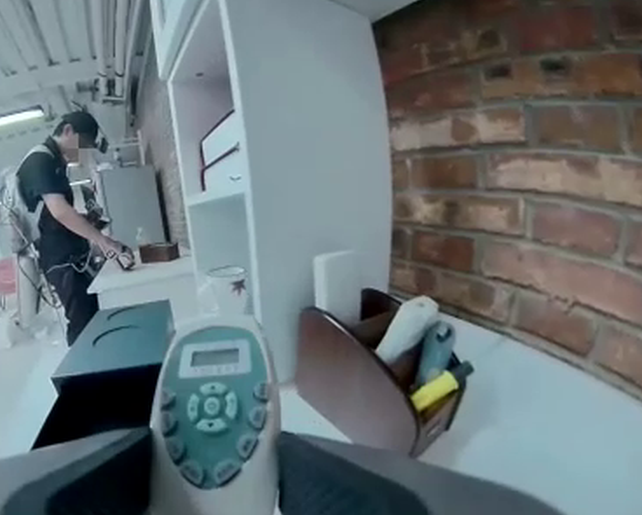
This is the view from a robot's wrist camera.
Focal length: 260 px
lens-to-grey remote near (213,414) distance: 8.2 cm
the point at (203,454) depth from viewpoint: 7.3 cm
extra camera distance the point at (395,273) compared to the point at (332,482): 46.1 cm
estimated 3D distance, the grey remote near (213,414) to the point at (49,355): 268.3 cm
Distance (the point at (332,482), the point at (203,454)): 5.0 cm
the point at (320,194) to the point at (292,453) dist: 27.7 cm
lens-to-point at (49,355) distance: 135.5 cm
